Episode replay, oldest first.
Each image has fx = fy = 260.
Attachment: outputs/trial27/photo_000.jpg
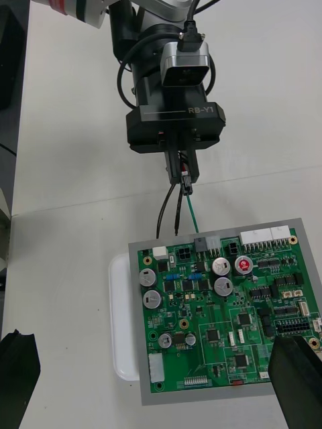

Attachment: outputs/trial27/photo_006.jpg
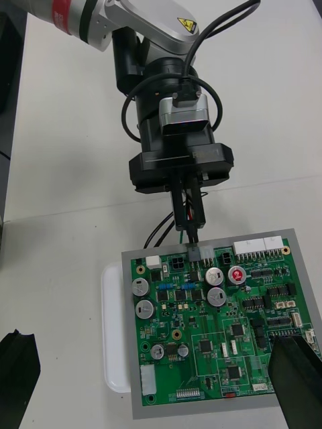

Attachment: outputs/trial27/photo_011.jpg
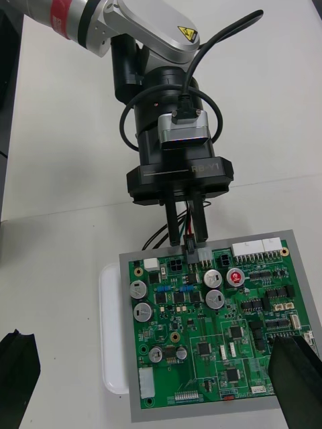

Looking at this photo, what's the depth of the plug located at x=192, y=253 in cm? 27.4 cm
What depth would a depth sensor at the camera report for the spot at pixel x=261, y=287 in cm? 26.7 cm
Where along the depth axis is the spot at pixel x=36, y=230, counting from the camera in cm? 48.1 cm
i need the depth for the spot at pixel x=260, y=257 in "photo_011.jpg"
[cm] 27.5 cm
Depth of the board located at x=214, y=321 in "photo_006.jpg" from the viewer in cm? 26.2 cm
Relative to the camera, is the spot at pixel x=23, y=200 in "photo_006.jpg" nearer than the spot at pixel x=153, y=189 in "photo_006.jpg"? Nope
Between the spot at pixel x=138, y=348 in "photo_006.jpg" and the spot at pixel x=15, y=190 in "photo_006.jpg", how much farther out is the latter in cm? 26.4 cm
